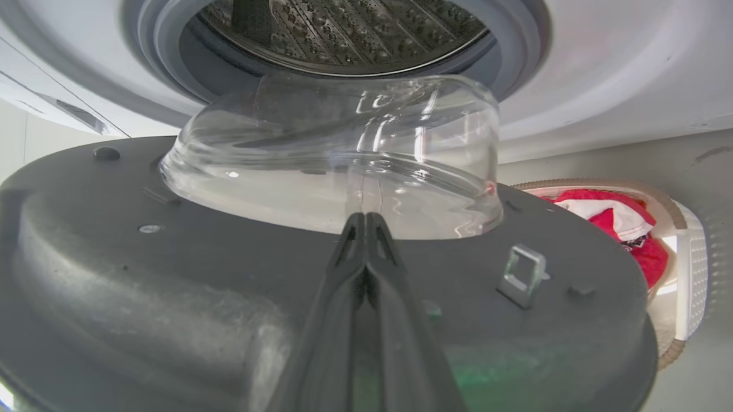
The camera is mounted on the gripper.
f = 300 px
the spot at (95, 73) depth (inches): 9.9
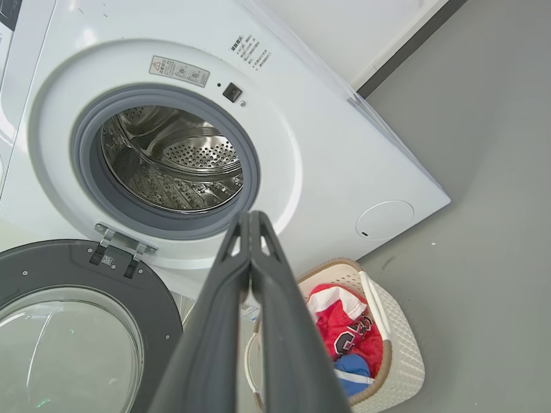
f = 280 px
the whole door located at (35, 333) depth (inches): 17.3
